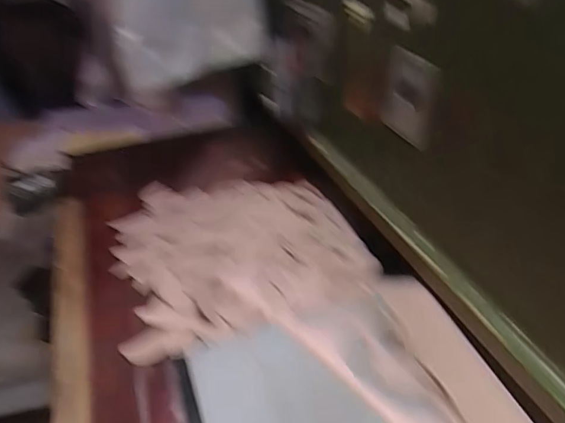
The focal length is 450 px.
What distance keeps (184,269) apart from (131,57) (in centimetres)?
33.8

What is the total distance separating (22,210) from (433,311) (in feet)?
2.55

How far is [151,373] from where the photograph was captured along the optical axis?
47.5 centimetres

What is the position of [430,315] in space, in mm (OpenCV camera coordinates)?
(155, 109, 475)

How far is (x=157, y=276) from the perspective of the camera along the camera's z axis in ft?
1.83

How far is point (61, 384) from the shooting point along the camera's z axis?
0.45 metres

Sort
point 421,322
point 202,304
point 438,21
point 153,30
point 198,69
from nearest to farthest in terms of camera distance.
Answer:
point 438,21, point 421,322, point 202,304, point 153,30, point 198,69

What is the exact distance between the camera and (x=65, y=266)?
592 millimetres

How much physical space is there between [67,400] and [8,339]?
993 mm

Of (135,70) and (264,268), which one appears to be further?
(135,70)

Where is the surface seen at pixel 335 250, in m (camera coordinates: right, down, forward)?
(0.070, 0.052, 0.594)

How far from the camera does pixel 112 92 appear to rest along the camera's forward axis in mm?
1011

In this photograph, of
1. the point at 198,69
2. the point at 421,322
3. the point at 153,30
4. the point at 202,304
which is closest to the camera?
the point at 421,322

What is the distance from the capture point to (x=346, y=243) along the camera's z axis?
24.04 inches

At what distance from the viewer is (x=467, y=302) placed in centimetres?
44.0

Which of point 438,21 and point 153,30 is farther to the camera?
point 153,30

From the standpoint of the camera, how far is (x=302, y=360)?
0.47 m

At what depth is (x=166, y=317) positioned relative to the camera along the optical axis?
510 millimetres

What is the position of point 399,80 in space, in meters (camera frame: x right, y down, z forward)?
(0.121, -0.135, 0.467)

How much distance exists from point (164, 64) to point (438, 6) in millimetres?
433

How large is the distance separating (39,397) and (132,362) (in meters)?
0.96

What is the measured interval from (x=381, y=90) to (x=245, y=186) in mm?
317

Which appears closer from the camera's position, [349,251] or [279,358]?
[279,358]
